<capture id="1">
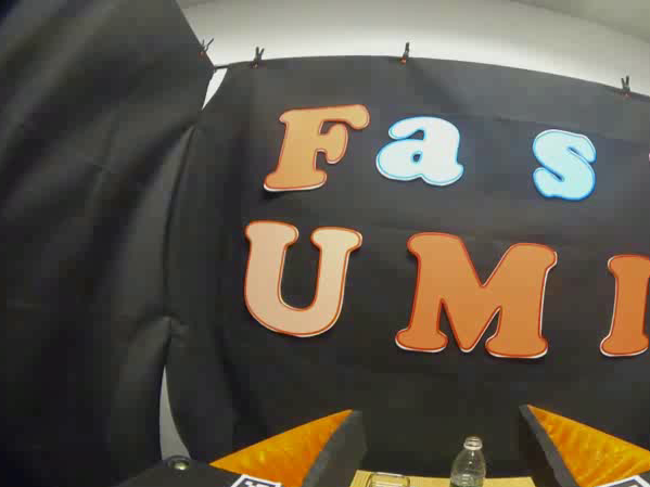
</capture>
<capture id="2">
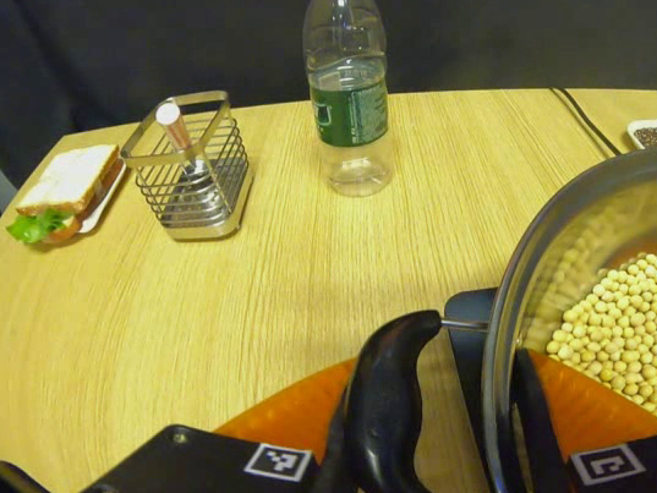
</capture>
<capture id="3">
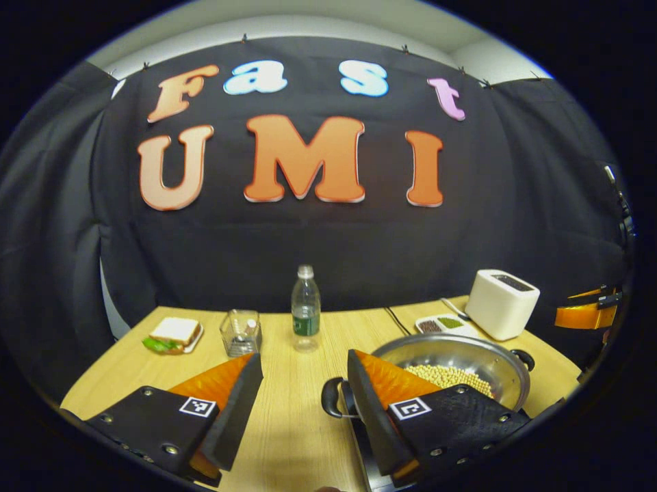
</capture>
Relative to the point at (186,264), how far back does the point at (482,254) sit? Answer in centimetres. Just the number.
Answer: 14.8
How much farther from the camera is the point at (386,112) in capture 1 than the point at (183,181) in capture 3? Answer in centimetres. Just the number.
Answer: 31.9
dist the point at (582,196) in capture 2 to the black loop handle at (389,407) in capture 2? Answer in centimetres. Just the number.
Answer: 12.2
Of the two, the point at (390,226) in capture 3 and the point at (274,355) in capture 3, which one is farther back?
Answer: point at (390,226) in capture 3
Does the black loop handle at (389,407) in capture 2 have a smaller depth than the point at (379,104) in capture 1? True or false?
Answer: True.
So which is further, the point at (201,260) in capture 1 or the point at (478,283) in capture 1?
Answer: point at (201,260) in capture 1
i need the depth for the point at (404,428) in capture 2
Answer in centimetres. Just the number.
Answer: 10.5
